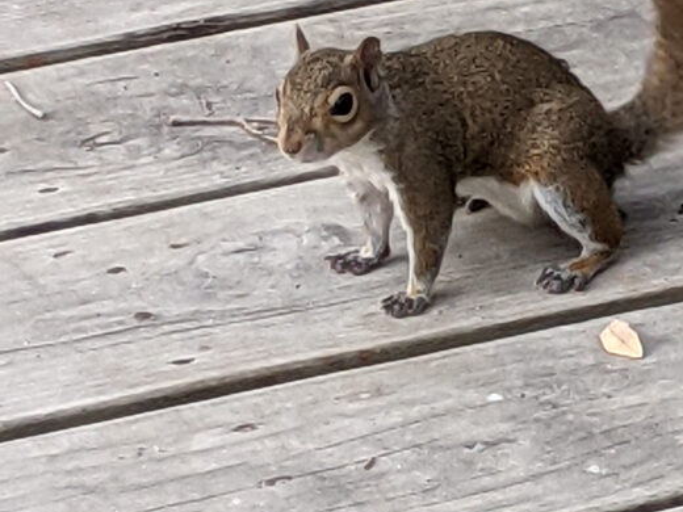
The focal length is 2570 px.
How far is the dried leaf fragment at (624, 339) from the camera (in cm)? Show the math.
Edge pixels: (599, 340), (641, 340)
Real span ~ 3.7 cm
Apparent span = 641 - 599 = 42 px
Distance = focal length * real span / apparent span = 2570 * 3.7 / 42 = 226.4 cm
